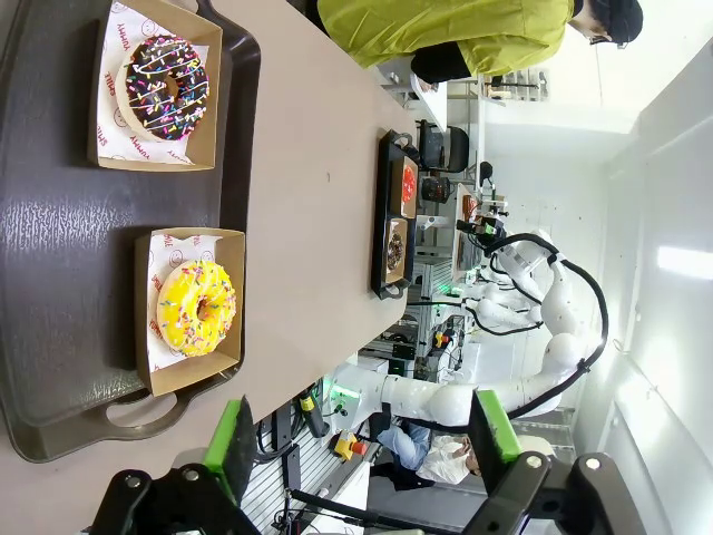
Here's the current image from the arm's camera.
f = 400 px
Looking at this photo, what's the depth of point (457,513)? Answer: From the look of it, point (457,513) is 124.4 inches from the camera.
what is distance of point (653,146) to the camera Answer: Seen from the camera, point (653,146) lies at a depth of 116.8 inches.
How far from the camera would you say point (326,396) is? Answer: Point (326,396) lies at roughly 42.0 inches from the camera.
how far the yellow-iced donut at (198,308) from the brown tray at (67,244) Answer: The distance from the yellow-iced donut at (198,308) to the brown tray at (67,244) is 5.7 inches.
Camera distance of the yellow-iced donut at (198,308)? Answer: In this image, the depth of the yellow-iced donut at (198,308) is roughly 14.5 inches.
